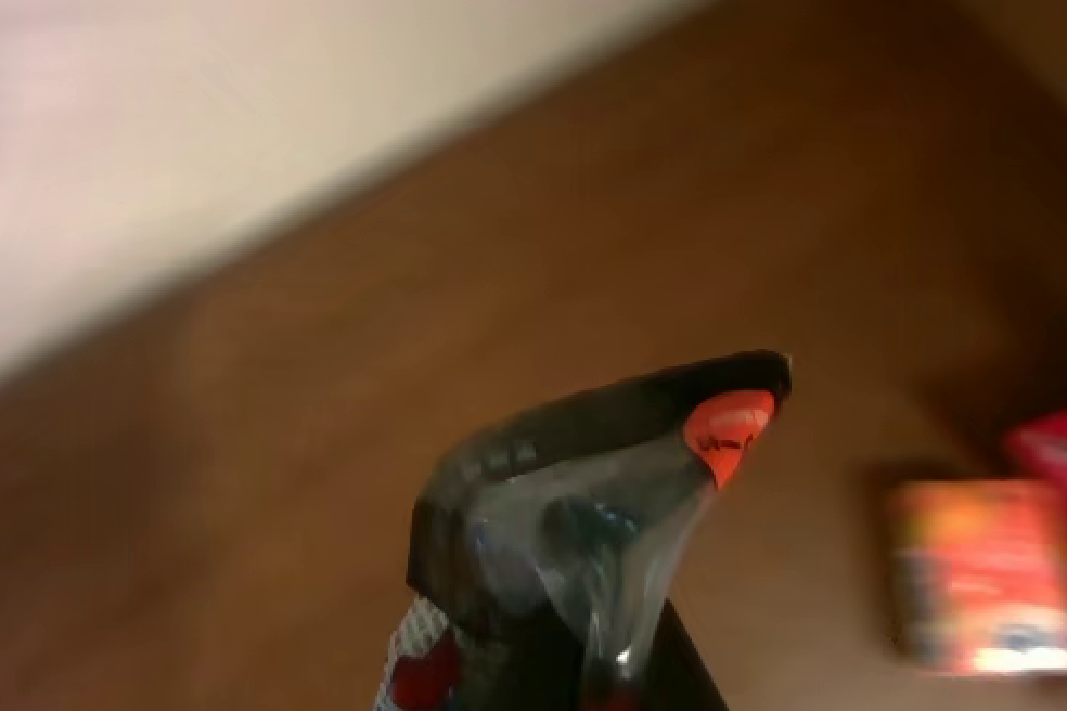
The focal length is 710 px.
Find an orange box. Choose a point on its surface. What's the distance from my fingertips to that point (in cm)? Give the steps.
Where the fingertips would meet: at (597, 636), depth ≈ 9.5 cm
Orange box: at (998, 618), depth ≈ 27.6 cm
Ahead = object depth - fingertip depth = 27.6 - 9.5 = 18.1 cm
Right of the fingertips ≈ 15.8 cm
Down from the fingertips ≈ 6.1 cm
Straight-line distance = √(ahead² + right² + down²) = √(18.1² + 15.8² + 6.1²) = 24.8 cm
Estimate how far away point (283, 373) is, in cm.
28.8
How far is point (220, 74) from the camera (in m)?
0.256
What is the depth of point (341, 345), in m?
0.295
